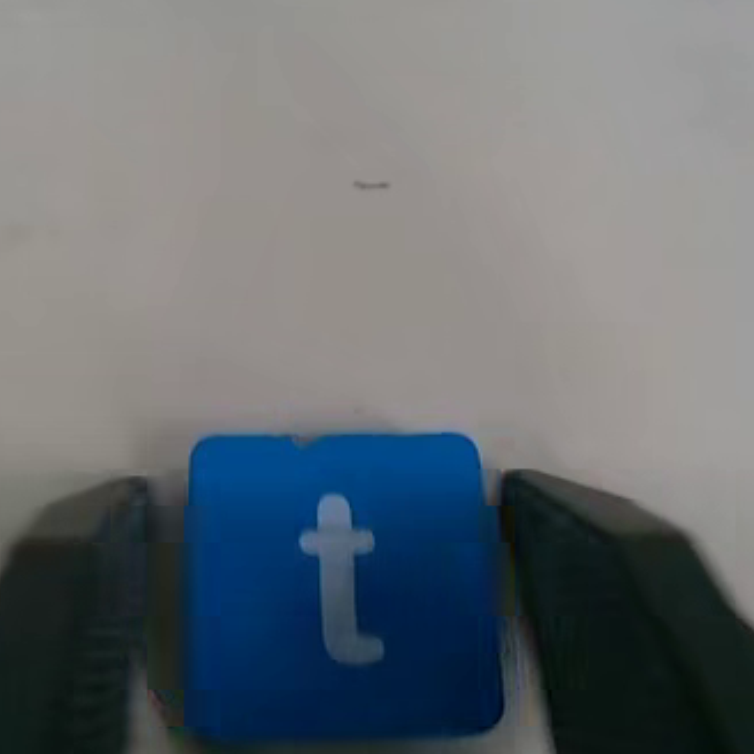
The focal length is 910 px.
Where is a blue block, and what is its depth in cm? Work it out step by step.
Pixel: (343, 552)
Endpoints: (187, 587), (495, 587)
Size in pixels = 495 - 187 = 308 px
Physical size ≈ 3.3 cm
Distance from the camera = focal length · physical size / size in pixels = 910 · 3.3 / 308 = 9.8 cm
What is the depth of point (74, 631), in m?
0.070
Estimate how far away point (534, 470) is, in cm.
10.3
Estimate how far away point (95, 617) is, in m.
0.075
